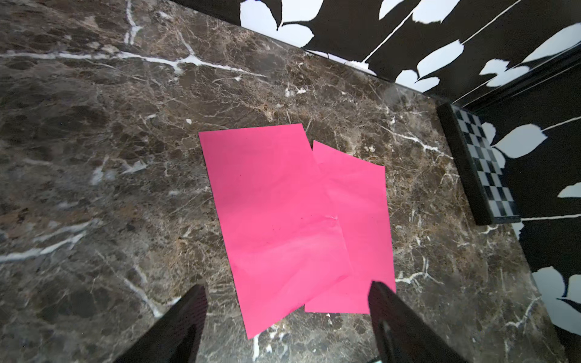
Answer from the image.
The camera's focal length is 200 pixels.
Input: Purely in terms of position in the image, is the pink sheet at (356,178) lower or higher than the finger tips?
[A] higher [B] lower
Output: A
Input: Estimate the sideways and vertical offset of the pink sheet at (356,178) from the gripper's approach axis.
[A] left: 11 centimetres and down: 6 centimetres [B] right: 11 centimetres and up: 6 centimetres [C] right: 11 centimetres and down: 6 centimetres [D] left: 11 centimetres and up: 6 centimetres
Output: C
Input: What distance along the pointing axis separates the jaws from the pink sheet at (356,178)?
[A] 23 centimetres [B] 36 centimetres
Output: A
